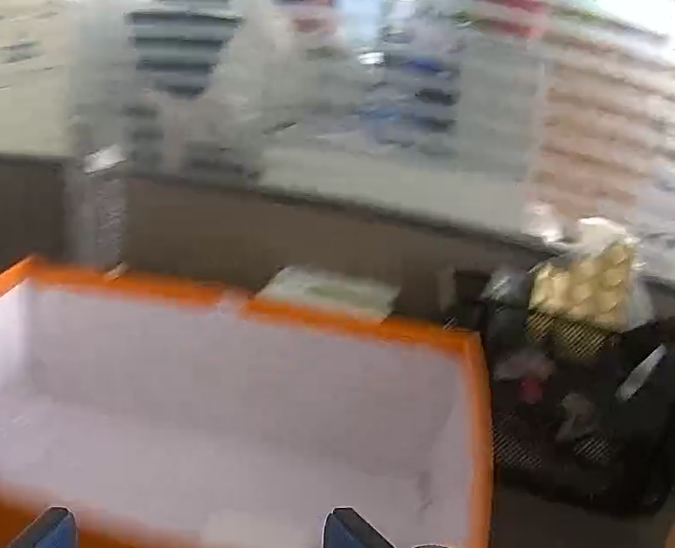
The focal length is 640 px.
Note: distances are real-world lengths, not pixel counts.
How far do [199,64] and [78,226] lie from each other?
0.544 ft

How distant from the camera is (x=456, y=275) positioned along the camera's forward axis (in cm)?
46.2

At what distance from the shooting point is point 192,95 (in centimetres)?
49.9

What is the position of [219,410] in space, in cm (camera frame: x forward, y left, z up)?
(40.6, 7.5, -8.7)

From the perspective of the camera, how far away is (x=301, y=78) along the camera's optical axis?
47.5 centimetres

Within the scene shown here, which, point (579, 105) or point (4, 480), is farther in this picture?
point (579, 105)

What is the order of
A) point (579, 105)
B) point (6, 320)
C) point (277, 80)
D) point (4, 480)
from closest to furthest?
point (4, 480) < point (6, 320) < point (579, 105) < point (277, 80)

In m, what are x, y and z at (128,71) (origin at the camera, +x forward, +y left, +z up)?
(0.503, 0.164, 0.172)

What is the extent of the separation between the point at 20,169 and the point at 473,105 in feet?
1.304

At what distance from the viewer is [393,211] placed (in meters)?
0.487

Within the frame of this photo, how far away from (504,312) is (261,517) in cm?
21.0

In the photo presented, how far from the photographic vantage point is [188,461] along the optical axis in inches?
15.19

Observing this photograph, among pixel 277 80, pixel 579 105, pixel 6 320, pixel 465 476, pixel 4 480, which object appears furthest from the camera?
pixel 277 80

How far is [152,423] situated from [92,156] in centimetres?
20.3

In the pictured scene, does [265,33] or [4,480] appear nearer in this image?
[4,480]

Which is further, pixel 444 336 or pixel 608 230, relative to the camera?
pixel 608 230

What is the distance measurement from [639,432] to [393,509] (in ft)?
0.553

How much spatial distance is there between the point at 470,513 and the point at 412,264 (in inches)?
10.42

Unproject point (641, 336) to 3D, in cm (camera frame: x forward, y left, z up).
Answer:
(43.0, -22.0, -3.7)

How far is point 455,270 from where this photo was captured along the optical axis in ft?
1.554

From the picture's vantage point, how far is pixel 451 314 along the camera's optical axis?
427 mm

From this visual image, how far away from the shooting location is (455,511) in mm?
281

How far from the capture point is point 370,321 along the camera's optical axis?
1.218 ft
